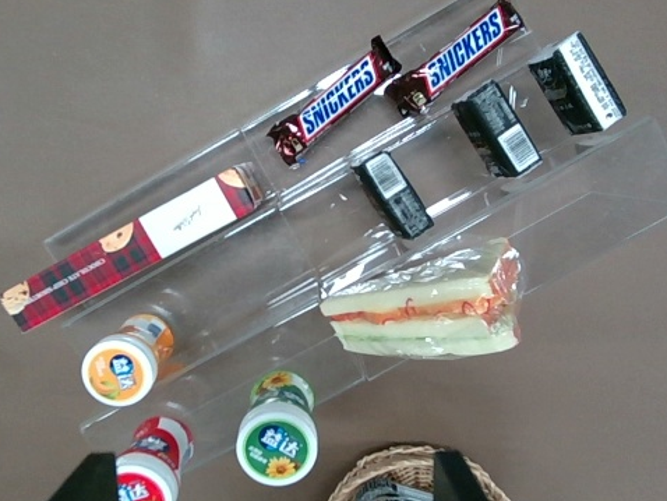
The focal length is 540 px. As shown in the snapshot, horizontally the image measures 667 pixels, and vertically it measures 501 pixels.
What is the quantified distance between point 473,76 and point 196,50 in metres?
0.273

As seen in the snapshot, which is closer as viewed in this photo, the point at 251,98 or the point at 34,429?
the point at 251,98

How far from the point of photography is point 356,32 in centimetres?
53.5

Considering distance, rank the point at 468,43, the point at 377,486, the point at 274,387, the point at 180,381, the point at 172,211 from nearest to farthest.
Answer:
the point at 274,387
the point at 172,211
the point at 468,43
the point at 377,486
the point at 180,381

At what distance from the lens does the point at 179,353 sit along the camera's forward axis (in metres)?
0.571

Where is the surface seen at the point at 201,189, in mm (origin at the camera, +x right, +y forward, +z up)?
(-109, 443, 51)

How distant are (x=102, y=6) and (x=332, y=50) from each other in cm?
22.9

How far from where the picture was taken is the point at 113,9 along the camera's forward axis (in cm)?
52.5

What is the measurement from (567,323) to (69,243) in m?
0.536

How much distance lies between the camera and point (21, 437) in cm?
58.1

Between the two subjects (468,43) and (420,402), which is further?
(420,402)

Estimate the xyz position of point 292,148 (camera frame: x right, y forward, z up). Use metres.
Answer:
(-0.039, 0.507, 0.095)

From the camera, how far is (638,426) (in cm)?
60.3

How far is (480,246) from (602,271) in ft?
0.805

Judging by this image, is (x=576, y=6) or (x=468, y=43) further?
(x=576, y=6)

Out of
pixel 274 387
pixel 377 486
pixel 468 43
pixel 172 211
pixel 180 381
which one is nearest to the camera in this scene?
pixel 274 387

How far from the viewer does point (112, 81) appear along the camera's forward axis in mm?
534

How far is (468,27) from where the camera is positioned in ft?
1.636

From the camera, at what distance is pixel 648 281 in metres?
0.580

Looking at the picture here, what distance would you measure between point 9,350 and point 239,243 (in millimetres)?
282

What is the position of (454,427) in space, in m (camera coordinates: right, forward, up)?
(0.135, 0.597, -0.199)

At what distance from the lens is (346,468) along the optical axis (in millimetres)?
600

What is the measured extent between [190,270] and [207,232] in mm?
123
